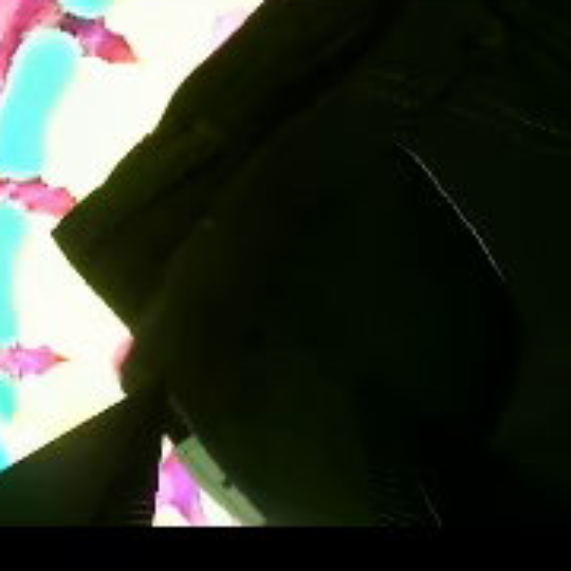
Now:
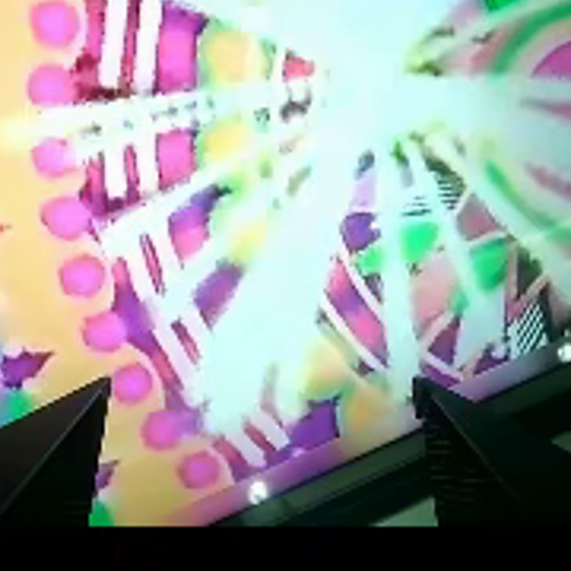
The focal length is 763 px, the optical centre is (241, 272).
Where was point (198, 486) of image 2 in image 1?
out of view
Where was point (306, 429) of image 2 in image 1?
out of view
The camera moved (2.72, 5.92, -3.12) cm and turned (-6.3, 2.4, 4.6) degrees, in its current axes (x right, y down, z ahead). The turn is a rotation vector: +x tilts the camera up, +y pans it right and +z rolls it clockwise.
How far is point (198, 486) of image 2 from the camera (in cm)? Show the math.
In image 1: out of view, so can't triangulate
Depth by eye ≈ 33.5 cm
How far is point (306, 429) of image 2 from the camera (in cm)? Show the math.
In image 1: out of view, so can't triangulate
Depth by eye ≈ 34.1 cm
